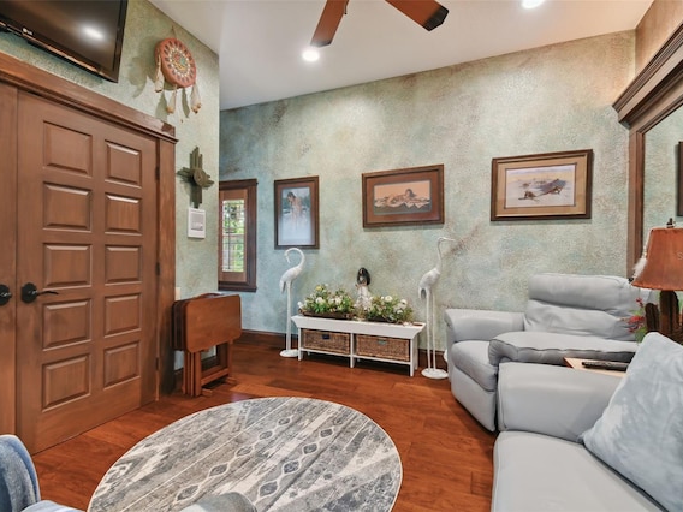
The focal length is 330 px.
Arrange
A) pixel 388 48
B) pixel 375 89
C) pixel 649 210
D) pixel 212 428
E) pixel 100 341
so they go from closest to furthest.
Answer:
1. pixel 212 428
2. pixel 100 341
3. pixel 649 210
4. pixel 388 48
5. pixel 375 89

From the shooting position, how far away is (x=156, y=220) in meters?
2.53

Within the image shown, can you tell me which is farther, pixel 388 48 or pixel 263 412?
pixel 388 48

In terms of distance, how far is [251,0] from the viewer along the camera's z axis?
2412mm

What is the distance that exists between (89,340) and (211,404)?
93 cm

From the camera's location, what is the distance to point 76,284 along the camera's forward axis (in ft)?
6.70

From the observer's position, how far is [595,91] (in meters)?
2.92

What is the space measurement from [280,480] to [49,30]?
2609mm

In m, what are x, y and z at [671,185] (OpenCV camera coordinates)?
(2.19, -0.47, 2.26)

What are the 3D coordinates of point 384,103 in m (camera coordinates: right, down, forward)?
(0.45, -1.63, 3.58)

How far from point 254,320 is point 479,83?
3591 millimetres

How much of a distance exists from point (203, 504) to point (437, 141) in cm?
342

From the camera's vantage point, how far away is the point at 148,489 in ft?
3.74

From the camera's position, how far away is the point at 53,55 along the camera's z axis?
75.8 inches

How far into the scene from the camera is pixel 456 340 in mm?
2786

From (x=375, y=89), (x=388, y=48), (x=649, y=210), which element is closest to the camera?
(x=649, y=210)

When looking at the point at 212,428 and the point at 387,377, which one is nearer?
the point at 212,428

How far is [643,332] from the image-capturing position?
1.85m

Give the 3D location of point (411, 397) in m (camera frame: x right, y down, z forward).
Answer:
(0.56, 1.12, 2.66)

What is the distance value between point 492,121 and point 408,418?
2.73 meters

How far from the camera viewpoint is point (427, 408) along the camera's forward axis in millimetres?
2481

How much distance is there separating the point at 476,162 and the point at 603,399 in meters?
2.46

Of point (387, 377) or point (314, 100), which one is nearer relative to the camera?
point (387, 377)
